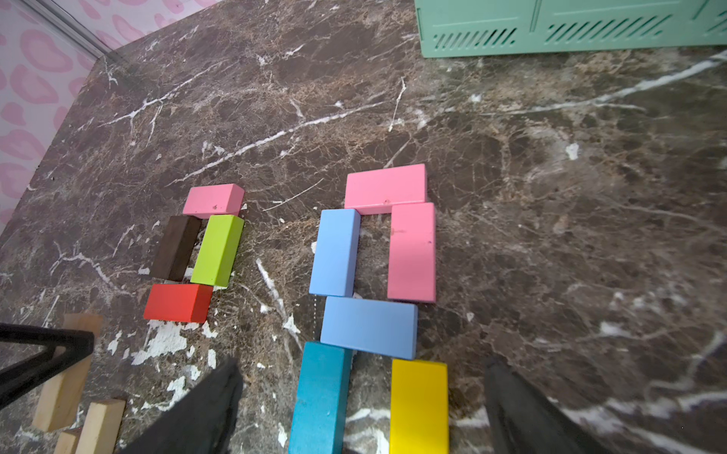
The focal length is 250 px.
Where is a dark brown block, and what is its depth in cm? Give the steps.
Position in the image: (183, 226)
Opposite edges: (160, 242), (191, 252)
Size in pixels = √((191 − 160)² + (252 − 242)²) = 33 px
Physical size ≈ 3.4 cm
Distance from the camera = focal length × physical size ÷ size in pixels = 250 × 3.4 ÷ 33 = 25.8 cm
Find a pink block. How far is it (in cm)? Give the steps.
Position in the image: (412, 259)
Opposite edges: (411, 204), (411, 300)
Size in pixels = 300 − 204 = 96 px
Physical size ≈ 6.0 cm
Distance from the camera = focal length × physical size ÷ size in pixels = 250 × 6.0 ÷ 96 = 15.6 cm
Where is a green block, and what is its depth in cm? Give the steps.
Position in the image: (213, 267)
Opposite edges: (201, 245), (235, 254)
Size in pixels = √((235 − 201)² + (254 − 245)²) = 35 px
Physical size ≈ 3.4 cm
Distance from the camera = focal length × physical size ÷ size in pixels = 250 × 3.4 ÷ 35 = 24.3 cm
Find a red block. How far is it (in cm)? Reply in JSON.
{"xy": [178, 301], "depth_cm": 22.3}
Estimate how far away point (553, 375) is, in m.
0.134
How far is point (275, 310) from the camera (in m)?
0.204
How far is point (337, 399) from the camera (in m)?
0.153
